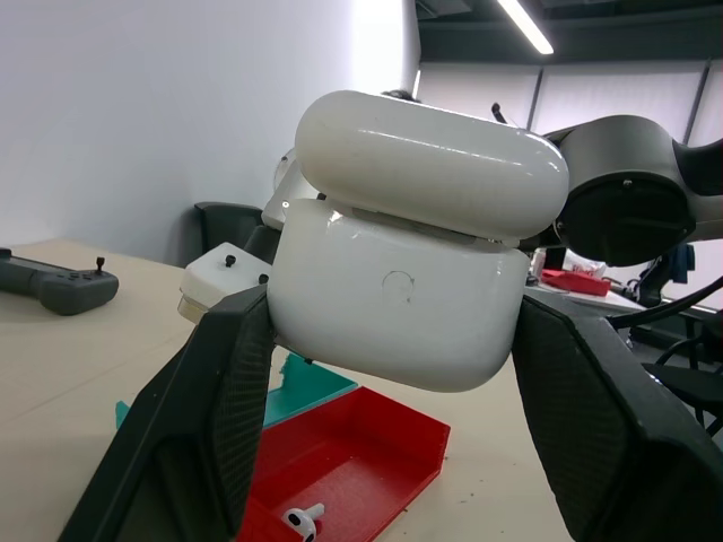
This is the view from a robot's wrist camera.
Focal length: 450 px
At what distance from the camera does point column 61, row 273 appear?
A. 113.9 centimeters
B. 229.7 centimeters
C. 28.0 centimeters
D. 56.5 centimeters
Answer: D
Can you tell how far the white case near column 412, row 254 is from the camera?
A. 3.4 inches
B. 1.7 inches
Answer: A
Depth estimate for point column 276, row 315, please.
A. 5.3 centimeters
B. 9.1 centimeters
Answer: B
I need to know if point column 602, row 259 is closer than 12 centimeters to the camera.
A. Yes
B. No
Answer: B
